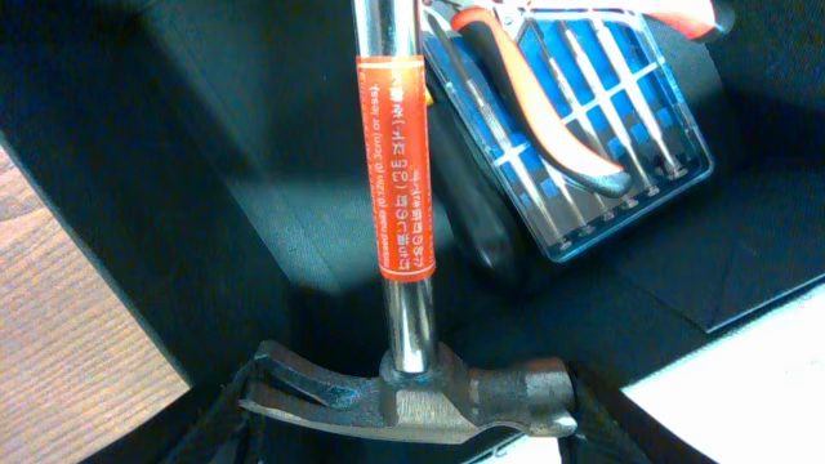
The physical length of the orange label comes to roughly 3.6 cm.
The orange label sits 6.0 cm from the camera.
